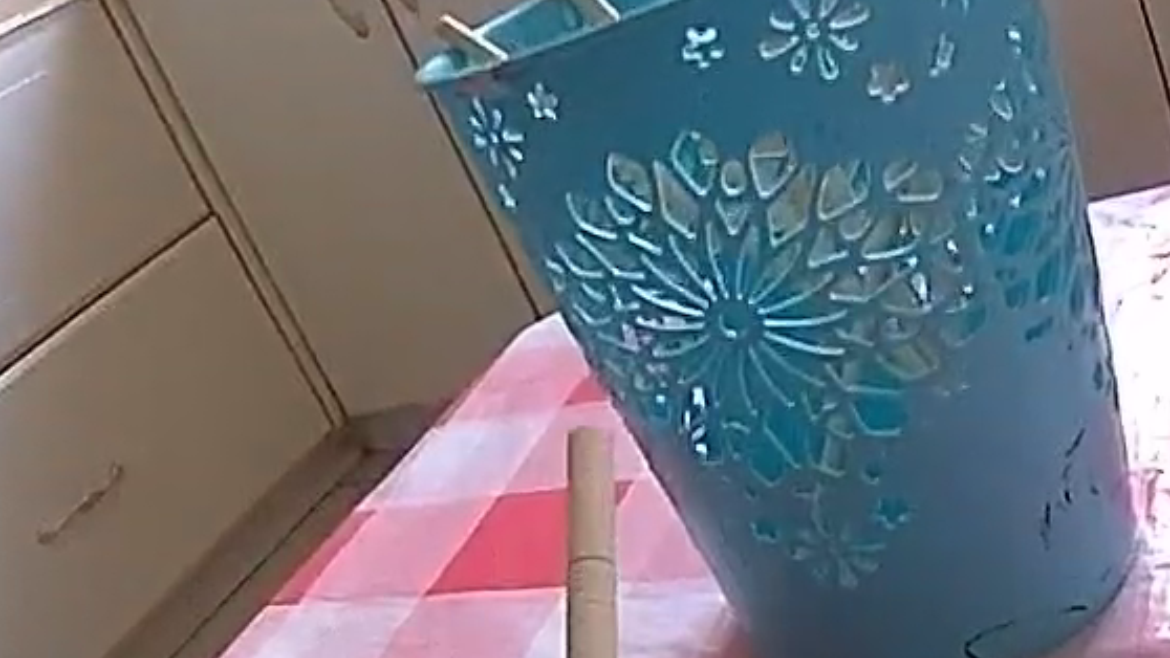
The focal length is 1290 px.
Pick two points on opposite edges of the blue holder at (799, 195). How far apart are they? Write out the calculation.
Real span ≈ 10.3 cm
Edge pixels: (602, 380), (1088, 228)
Span in the image = √((1088 - 602)² + (380 - 228)²) = 509 px
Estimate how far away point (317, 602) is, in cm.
43.8
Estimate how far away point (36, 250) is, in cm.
137.0
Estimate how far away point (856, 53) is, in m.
0.202
